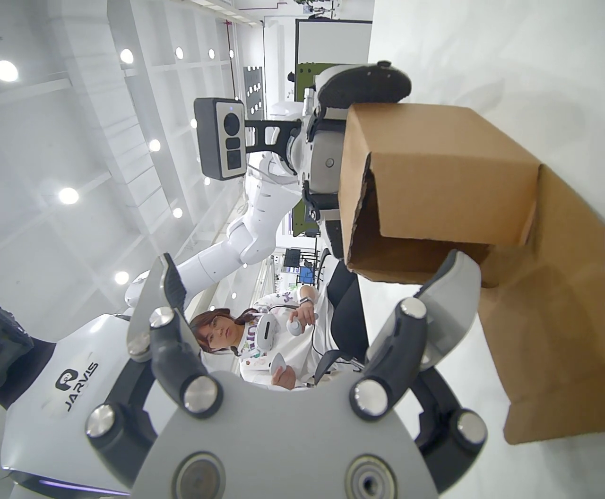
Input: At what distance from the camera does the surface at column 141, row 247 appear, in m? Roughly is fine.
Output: 4.47
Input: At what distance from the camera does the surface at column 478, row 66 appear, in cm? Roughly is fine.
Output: 13
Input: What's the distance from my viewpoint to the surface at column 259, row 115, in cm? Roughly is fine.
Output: 620
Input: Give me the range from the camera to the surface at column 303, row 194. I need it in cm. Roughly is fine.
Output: 21
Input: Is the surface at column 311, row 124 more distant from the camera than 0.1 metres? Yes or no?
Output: yes
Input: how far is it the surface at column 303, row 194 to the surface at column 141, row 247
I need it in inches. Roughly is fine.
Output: 211
